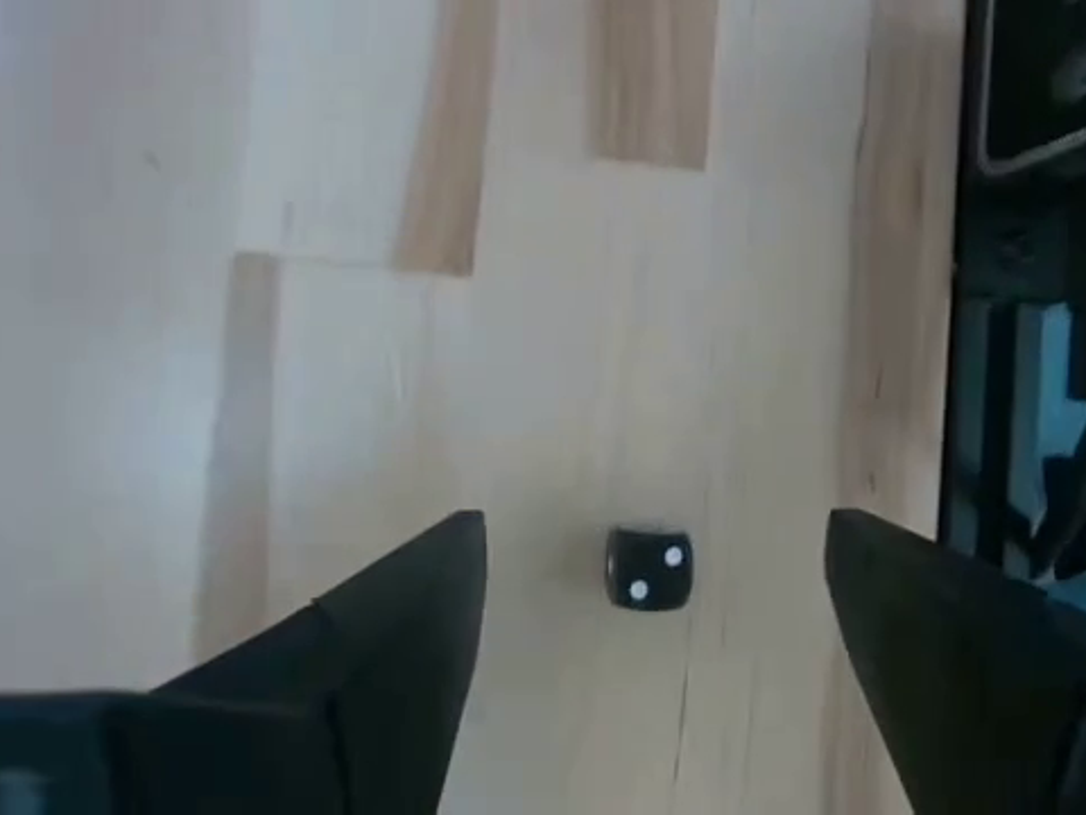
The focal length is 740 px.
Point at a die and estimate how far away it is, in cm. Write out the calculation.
Position in the image: (648, 555)
Edges: (607, 569), (691, 569)
Size in the image = 691 − 607 = 84 px
Physical size ≈ 1.5 cm
Depth = focal length × physical size / size in the image = 740 × 1.5 / 84 = 13.2 cm
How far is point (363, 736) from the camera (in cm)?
6.2
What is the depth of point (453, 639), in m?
0.087
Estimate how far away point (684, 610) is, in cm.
14.3
